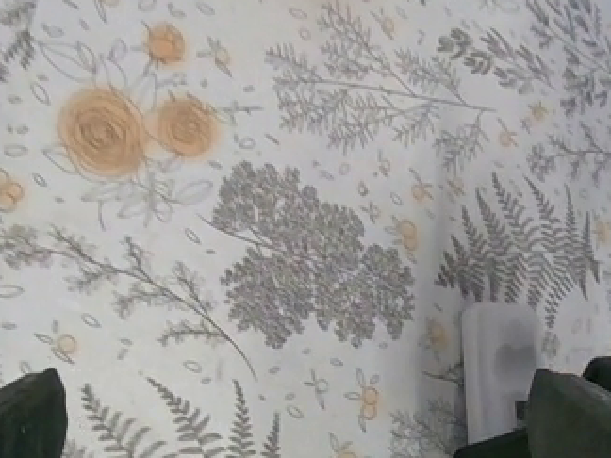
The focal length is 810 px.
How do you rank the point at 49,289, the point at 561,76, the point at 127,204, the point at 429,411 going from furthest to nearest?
the point at 561,76
the point at 429,411
the point at 127,204
the point at 49,289

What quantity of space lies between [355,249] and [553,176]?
0.595ft

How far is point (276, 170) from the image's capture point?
40.6 centimetres

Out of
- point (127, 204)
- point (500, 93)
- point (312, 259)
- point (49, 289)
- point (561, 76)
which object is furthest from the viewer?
point (561, 76)

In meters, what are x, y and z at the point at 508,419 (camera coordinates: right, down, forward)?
(0.120, 0.113, 0.471)

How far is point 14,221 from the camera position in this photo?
0.327 m

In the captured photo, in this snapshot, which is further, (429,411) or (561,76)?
(561,76)

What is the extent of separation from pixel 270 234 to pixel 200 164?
1.91 inches

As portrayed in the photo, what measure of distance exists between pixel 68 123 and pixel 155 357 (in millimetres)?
106

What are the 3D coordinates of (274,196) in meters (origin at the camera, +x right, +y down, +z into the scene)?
(-0.015, -0.015, 0.403)

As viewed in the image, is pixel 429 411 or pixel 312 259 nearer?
pixel 312 259

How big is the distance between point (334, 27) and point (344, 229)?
11.0cm

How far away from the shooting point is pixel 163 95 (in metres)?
0.376

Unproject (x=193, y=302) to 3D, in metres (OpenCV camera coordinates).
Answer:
(-0.051, 0.034, 0.367)

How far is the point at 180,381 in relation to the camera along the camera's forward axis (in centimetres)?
35.6

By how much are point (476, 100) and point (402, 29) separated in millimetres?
67

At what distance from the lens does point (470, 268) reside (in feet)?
1.564

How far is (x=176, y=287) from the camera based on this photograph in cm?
36.4

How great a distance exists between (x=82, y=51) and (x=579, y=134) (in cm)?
35.1

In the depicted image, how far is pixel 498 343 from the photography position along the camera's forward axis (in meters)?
0.477

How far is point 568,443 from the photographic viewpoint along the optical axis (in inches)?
4.92

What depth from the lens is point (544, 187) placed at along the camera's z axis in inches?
20.87

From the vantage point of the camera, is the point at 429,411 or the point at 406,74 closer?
the point at 429,411
